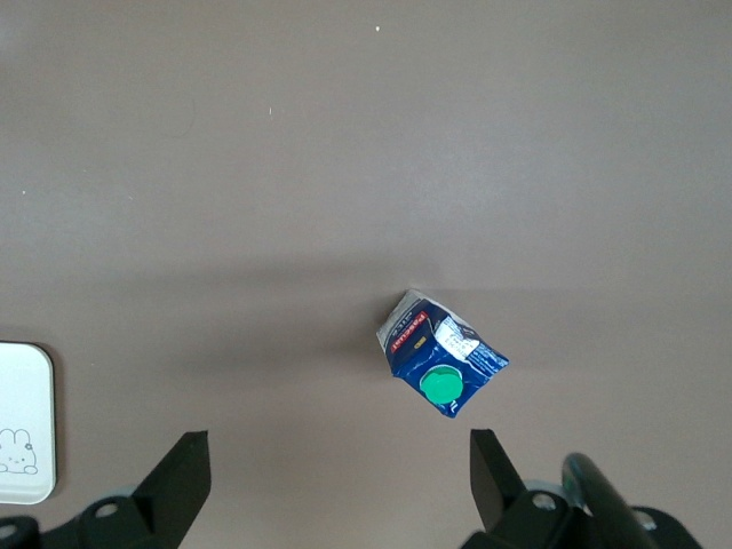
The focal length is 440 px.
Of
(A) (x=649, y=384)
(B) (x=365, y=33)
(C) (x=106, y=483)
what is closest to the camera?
(B) (x=365, y=33)

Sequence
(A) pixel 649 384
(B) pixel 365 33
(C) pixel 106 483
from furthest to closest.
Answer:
(C) pixel 106 483 → (A) pixel 649 384 → (B) pixel 365 33

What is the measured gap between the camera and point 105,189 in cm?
54.5

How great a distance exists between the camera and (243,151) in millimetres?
533

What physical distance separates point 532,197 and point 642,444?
34.8 centimetres

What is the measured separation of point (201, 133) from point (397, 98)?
0.782 feet

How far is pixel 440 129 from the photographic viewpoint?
20.54 inches

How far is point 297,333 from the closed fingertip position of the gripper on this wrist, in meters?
0.40

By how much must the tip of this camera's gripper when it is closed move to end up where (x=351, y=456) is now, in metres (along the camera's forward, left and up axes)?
(0.415, 0.012, -0.177)

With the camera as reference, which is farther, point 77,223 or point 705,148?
point 77,223

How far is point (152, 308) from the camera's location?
1.845 ft

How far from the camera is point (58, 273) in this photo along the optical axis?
22.08 inches

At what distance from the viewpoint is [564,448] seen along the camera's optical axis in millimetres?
567

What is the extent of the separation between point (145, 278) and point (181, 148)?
0.17m

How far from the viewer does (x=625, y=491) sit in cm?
57.1

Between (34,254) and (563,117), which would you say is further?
(34,254)

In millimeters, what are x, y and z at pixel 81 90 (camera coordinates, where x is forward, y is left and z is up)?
(531, 348, 225)

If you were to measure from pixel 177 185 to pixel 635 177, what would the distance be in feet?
1.81

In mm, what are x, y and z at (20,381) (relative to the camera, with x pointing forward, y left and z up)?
(573, 456, -137)

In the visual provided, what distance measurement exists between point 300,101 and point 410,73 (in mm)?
133

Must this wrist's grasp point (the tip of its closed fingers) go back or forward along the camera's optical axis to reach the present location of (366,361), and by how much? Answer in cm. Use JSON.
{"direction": "forward", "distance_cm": 39.8}

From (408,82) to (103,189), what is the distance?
15.58 inches

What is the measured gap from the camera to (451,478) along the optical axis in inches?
22.74

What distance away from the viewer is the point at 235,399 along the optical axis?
574mm

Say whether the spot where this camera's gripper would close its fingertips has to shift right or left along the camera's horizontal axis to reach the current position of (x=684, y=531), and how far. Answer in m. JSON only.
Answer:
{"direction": "right", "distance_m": 0.077}

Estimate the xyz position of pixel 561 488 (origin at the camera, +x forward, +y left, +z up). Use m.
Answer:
(0.126, -0.055, -0.061)
